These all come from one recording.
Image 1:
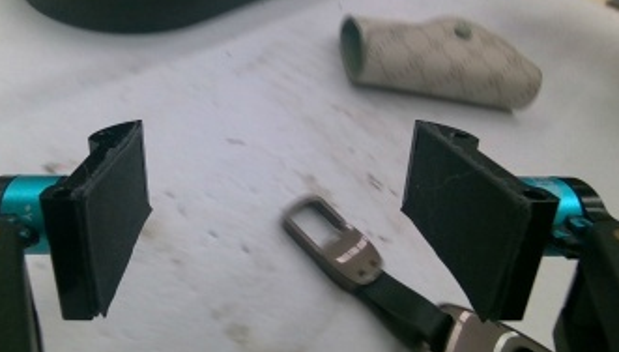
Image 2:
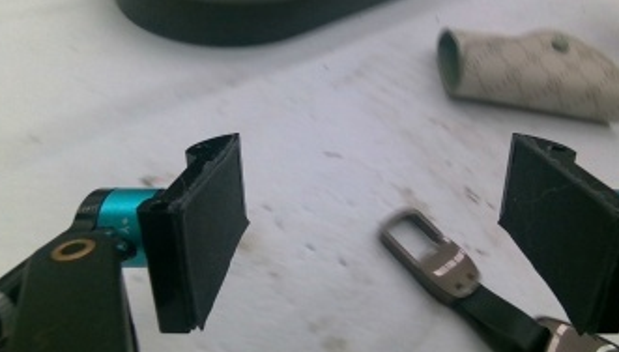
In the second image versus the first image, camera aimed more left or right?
Left.
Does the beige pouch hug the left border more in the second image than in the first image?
No.
